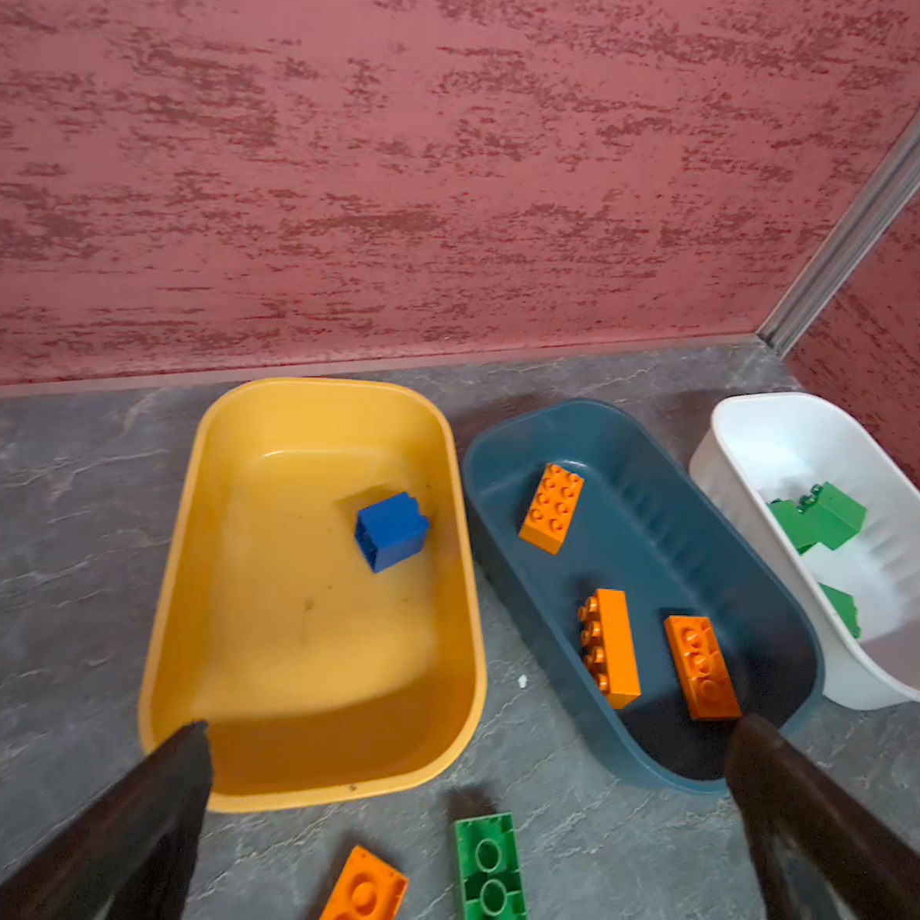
Based on the image, should the gripper go left or right to approach the orange lego seen at 711,698?
a: right
b: left
Answer:
a
Does the gripper lie to the right of the yellow tub seen at 323,659 in the frame?
a: Yes
b: No
Answer:
a
If the gripper travels 0.12 m the way it's pointing, do its fingertips pass the point level with the yellow tub seen at 323,659?
a: No
b: Yes
Answer:
a
To get the yellow tub seen at 323,659 to the green lego seen at 473,850, which way does it have to go in the frame: down or up?
a: down
b: up
Answer:
a
From the camera's perspective, does the hand sit right or left of the blue lego seen at 390,523?
a: left
b: right
Answer:
b
Which horizontal direction in the frame leads the yellow tub seen at 323,659 to the green lego seen at 473,850?
a: left
b: right
Answer:
b
When the blue lego seen at 390,523 is moved to the green lego seen at 473,850, is the motion up or down in the image?
a: up
b: down
Answer:
b
